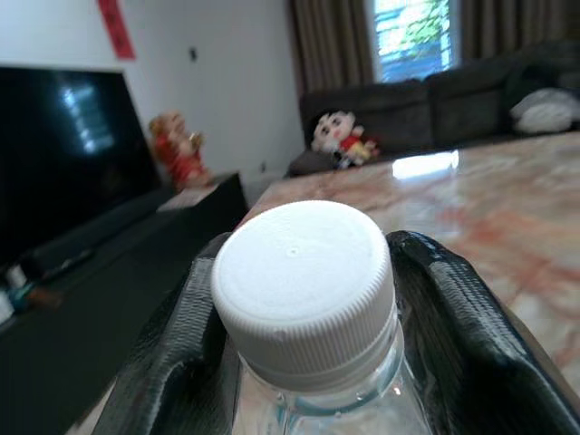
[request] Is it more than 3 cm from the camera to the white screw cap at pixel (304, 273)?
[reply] yes
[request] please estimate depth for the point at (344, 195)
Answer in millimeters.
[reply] 720
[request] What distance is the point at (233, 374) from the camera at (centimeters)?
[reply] 6.8
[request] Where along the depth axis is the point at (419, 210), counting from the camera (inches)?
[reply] 21.9
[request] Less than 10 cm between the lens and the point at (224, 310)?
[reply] yes
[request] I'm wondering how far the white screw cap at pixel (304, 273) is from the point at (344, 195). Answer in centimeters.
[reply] 66.3
